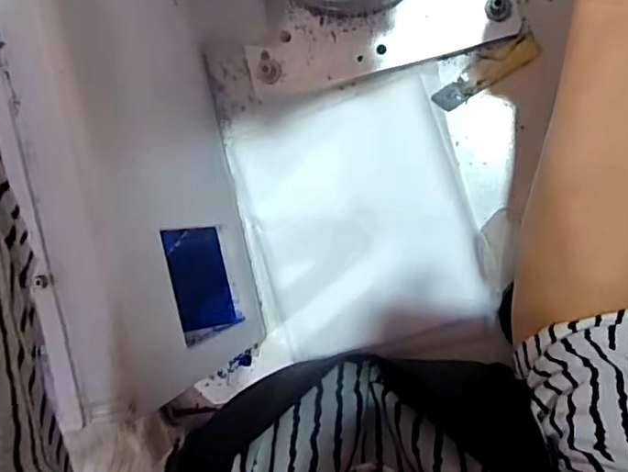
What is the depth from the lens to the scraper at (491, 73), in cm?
43.9
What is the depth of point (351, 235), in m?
0.435
